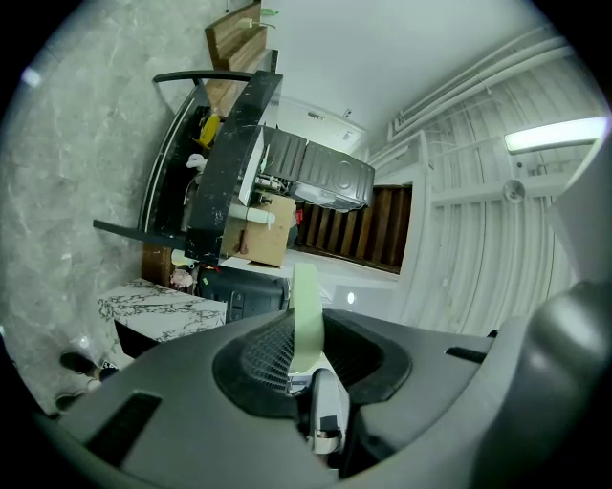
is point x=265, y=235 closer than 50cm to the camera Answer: no
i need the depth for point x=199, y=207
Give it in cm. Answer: about 49.3cm
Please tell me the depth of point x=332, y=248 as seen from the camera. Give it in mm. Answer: about 2738mm
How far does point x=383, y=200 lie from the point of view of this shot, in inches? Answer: about 83.9in
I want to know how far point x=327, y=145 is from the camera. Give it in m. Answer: about 3.396m
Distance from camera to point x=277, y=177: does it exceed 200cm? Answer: no
